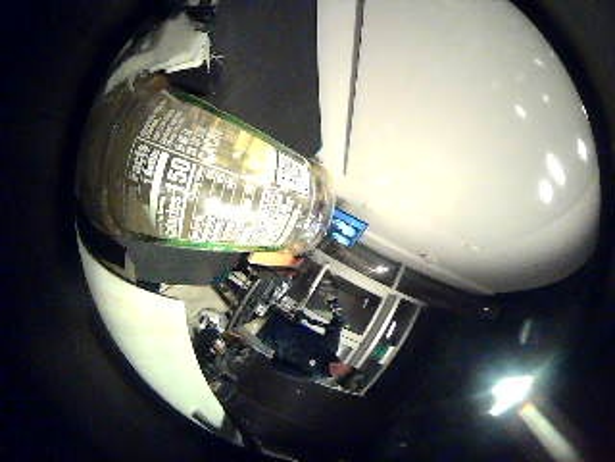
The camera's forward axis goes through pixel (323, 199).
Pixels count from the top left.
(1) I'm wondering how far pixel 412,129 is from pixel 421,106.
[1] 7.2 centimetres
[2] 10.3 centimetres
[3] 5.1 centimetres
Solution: [2] 10.3 centimetres
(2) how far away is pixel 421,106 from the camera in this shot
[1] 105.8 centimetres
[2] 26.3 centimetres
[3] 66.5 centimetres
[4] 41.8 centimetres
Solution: [4] 41.8 centimetres
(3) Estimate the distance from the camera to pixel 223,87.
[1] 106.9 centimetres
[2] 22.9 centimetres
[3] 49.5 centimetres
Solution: [2] 22.9 centimetres
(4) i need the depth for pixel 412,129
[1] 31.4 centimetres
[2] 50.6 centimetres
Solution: [2] 50.6 centimetres
